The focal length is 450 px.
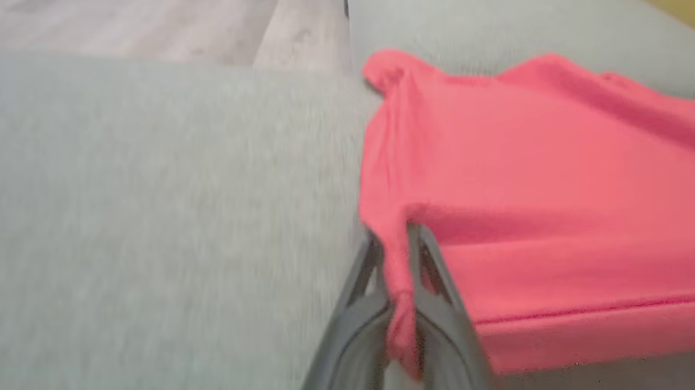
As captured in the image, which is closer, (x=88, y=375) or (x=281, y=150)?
(x=88, y=375)

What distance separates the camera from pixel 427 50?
19.60 inches

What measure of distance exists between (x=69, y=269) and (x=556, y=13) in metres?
0.61

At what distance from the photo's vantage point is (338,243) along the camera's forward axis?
0.549 feet

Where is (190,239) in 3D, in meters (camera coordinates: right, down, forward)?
(-0.055, 0.016, 0.165)

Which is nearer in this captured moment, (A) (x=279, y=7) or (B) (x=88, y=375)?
(B) (x=88, y=375)

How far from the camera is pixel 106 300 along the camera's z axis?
5.63 inches

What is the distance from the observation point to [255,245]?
0.16 metres

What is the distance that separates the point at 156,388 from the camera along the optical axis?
0.401 ft

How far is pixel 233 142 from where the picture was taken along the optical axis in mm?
220

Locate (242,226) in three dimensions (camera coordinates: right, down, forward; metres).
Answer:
(-0.039, 0.012, 0.172)

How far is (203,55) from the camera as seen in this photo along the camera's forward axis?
3.967 ft

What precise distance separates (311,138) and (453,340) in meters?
0.17

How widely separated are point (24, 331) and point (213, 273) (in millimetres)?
53

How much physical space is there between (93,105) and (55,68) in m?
0.07

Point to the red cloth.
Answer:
(635, 219)

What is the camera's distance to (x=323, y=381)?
66 mm

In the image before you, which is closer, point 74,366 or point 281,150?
point 74,366
